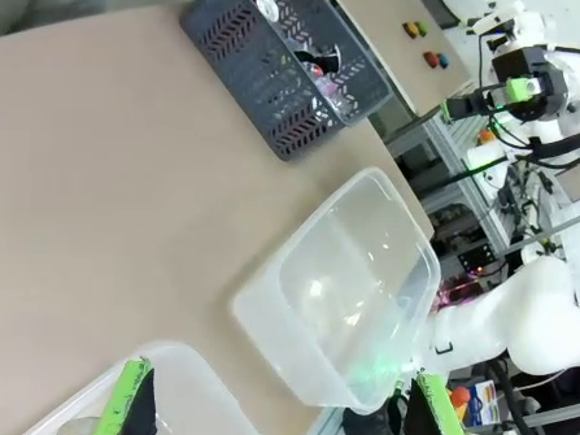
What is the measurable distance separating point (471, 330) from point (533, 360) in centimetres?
14.1

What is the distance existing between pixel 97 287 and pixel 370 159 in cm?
60.4

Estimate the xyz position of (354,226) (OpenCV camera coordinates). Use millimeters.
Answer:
(107, 14, 769)

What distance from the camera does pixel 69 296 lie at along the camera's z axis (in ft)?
1.342

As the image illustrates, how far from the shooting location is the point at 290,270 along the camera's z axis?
0.624 metres

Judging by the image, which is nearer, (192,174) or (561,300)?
(192,174)

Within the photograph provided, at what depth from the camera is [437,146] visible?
169.9 cm

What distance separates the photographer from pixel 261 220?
2.056ft

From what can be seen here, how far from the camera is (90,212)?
46.1 centimetres

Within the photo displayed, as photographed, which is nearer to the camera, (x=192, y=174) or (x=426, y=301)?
(x=192, y=174)

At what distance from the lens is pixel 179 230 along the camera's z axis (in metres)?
0.530

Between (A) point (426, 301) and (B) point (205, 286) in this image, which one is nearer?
(B) point (205, 286)

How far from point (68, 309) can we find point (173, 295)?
0.394 ft

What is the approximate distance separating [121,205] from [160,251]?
0.066 metres

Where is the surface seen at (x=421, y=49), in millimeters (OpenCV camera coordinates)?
(558, -714, 1869)

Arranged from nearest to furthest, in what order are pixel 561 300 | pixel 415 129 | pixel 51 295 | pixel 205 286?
pixel 51 295
pixel 205 286
pixel 561 300
pixel 415 129

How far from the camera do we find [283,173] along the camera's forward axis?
27.49 inches

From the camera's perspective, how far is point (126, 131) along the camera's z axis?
21.04 inches

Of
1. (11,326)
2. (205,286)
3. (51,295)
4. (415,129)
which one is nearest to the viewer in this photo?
(11,326)

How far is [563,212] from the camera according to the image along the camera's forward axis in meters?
1.735

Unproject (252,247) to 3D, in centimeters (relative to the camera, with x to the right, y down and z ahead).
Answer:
(-4.8, 3.8, 59.6)

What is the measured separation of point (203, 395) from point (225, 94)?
455 millimetres

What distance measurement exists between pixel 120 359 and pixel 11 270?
5.31 inches
